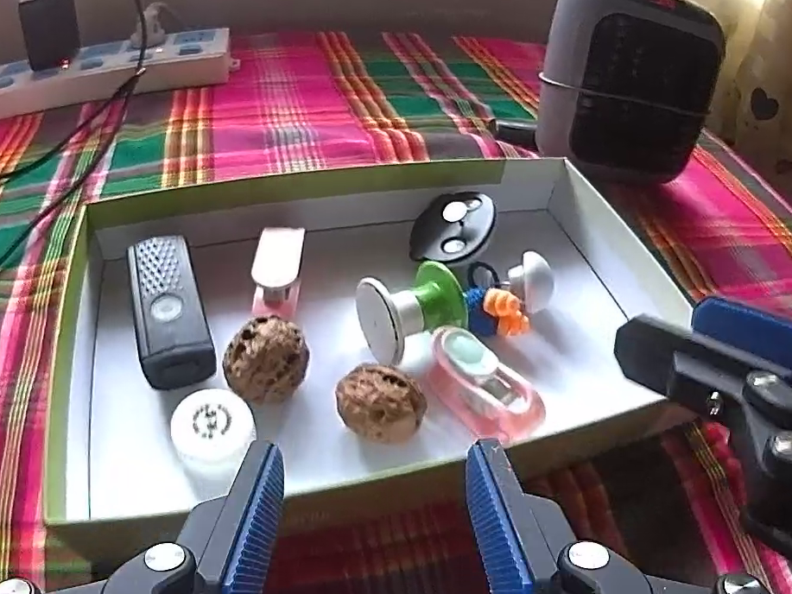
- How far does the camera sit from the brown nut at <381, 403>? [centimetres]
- Estimated at 16.5 cm.
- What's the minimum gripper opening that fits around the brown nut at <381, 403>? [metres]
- Best guess: 0.030 m.
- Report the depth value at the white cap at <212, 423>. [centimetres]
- Maybe 15.9 cm.
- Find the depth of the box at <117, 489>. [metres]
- About 0.158 m from the camera.
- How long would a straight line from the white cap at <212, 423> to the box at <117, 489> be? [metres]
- The distance is about 0.044 m.
